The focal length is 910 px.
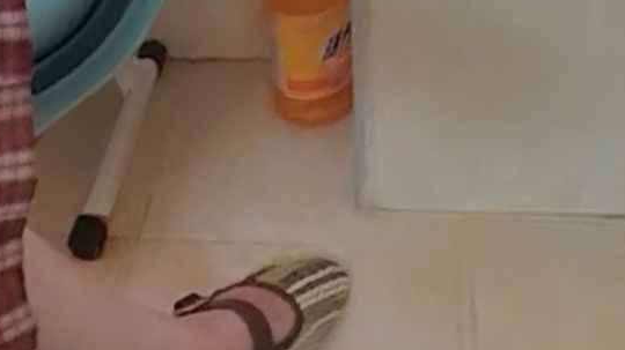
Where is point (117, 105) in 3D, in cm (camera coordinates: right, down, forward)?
(-20.5, -7.3, 94.5)

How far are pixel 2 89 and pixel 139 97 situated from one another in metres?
0.512

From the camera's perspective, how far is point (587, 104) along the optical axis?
2.794ft

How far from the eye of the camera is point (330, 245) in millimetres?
818

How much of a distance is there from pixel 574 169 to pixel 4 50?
624 mm

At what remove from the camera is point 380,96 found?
3.062ft

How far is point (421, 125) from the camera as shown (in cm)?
93.5

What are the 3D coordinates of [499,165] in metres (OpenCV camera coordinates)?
(0.189, -0.010, 0.941)

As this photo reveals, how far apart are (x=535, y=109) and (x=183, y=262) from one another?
0.361 metres

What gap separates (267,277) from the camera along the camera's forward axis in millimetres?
749

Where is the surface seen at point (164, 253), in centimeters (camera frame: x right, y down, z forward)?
(-13.4, 7.1, 82.7)

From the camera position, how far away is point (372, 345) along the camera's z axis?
74.1 cm

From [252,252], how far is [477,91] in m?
0.266

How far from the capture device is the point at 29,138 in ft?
1.476

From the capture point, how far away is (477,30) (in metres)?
0.818

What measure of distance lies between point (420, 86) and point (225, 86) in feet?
0.740

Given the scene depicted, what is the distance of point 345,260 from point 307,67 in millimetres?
201

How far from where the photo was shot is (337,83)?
2.996ft
